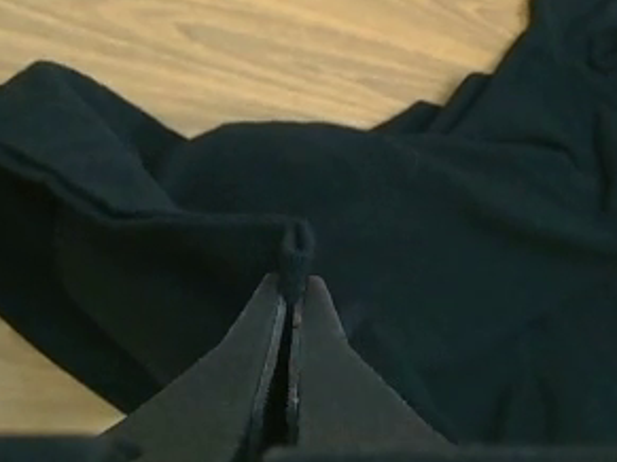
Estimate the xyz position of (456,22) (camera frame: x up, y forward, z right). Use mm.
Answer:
(139, 544, 99)

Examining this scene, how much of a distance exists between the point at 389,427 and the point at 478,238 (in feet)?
1.37

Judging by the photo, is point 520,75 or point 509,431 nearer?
point 509,431

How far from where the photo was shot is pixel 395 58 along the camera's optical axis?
51.2cm

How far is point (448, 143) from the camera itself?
1.615 ft

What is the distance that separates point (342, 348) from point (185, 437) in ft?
0.11

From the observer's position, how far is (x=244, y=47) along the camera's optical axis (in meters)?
0.46

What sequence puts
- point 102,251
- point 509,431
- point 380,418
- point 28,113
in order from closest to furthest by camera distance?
point 380,418 < point 102,251 < point 28,113 < point 509,431

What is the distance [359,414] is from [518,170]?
0.45 metres

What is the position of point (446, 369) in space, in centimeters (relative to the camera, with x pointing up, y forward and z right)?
(-7.6, 46.2, 7.6)

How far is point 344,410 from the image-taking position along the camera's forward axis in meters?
0.09

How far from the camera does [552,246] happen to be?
0.51m

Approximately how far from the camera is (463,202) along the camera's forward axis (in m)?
0.48

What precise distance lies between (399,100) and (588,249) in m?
0.15

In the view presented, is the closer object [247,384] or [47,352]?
[247,384]

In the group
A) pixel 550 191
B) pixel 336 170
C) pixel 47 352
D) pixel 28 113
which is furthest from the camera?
pixel 550 191

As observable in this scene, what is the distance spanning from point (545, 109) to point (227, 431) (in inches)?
19.92

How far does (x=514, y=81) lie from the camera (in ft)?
1.78

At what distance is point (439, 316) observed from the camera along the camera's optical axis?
1.525ft

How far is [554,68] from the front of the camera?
1.861ft

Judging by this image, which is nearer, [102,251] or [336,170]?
[102,251]

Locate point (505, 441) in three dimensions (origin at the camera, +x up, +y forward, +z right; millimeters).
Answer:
(-122, 483, 114)
